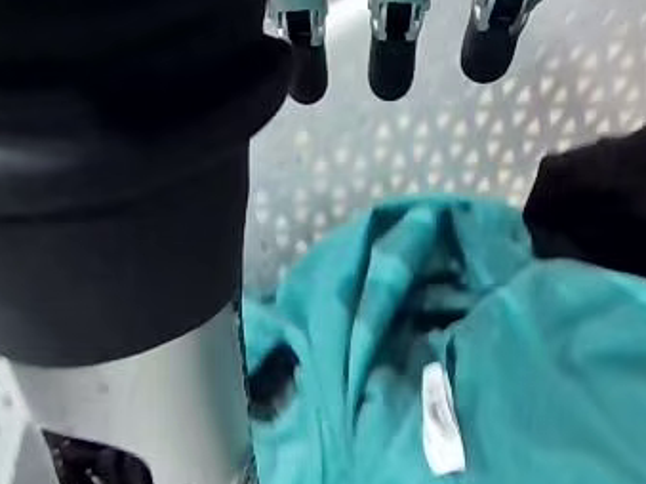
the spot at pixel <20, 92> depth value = 4.5 cm
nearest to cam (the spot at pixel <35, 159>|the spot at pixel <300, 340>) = The spot at pixel <35, 159>
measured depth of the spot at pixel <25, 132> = 4.5 cm
